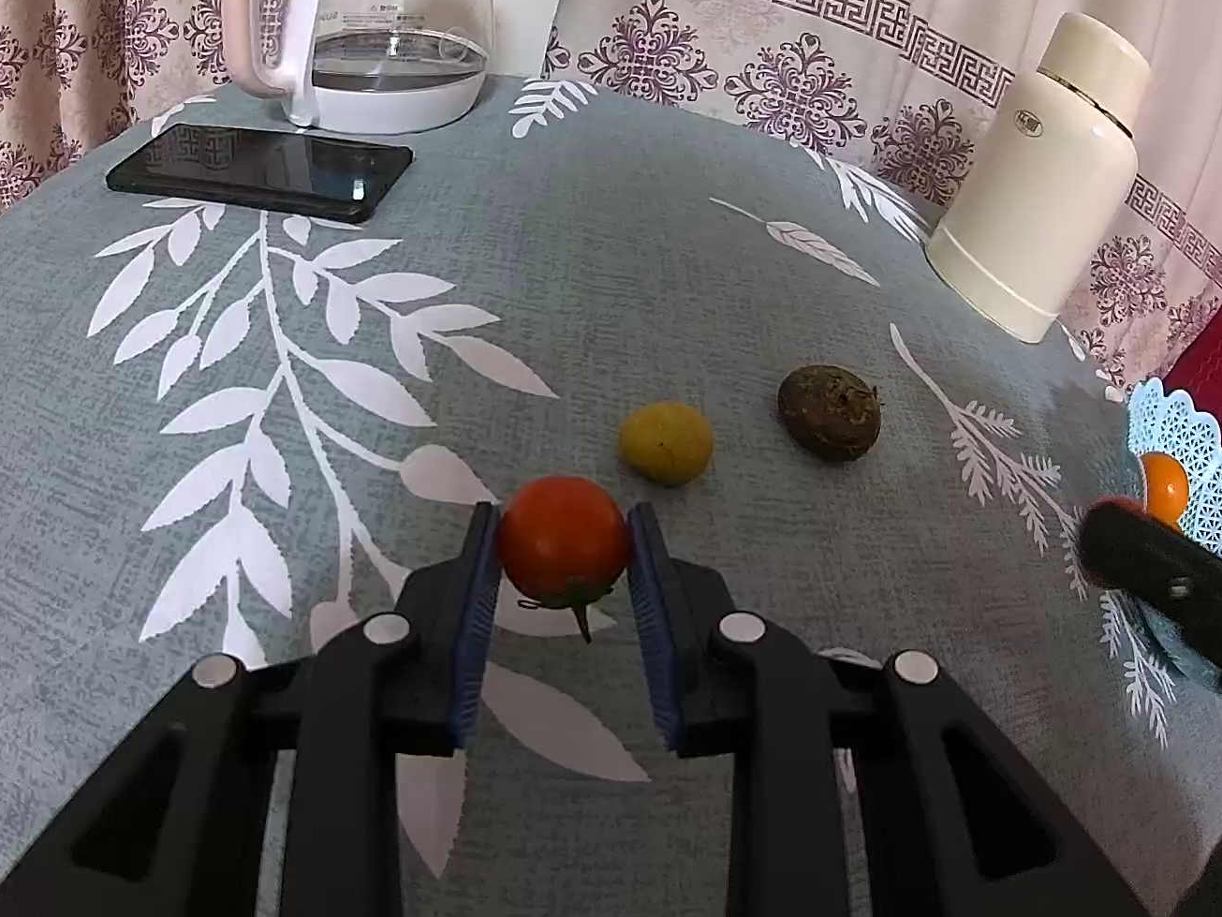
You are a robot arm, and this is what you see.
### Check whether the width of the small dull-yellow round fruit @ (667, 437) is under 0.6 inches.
No.

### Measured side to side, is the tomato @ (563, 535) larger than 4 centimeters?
No.

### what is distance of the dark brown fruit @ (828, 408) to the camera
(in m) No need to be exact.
Somewhere near 0.19 meters.

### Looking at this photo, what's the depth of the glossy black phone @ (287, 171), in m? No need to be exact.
Its depth is about 0.25 meters.

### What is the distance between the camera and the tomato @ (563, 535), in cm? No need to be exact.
About 11 centimeters from the camera.

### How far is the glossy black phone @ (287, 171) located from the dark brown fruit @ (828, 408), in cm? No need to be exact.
approx 27 centimeters

